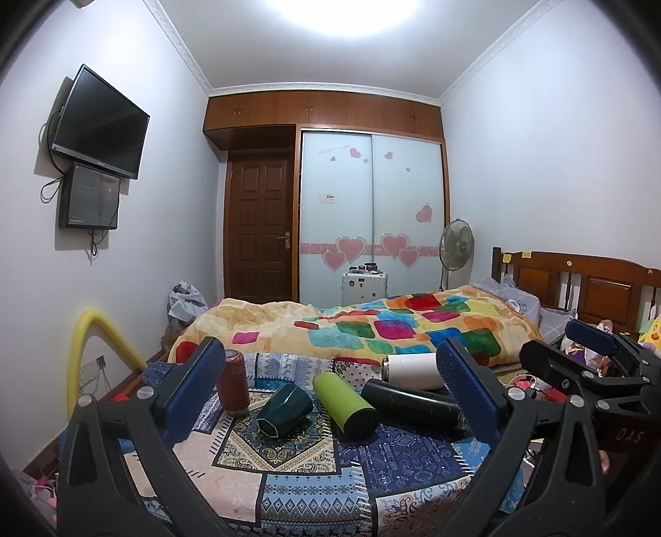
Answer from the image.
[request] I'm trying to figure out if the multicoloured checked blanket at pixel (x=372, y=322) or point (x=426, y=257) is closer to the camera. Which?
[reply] The multicoloured checked blanket at pixel (x=372, y=322).
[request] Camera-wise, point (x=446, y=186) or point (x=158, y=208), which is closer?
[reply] Point (x=158, y=208).
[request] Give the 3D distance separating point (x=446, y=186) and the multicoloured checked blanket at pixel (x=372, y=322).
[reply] 2.00 m.
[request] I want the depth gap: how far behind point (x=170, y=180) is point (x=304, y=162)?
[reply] 0.62 m.
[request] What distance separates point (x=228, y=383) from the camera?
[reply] 0.38 m.
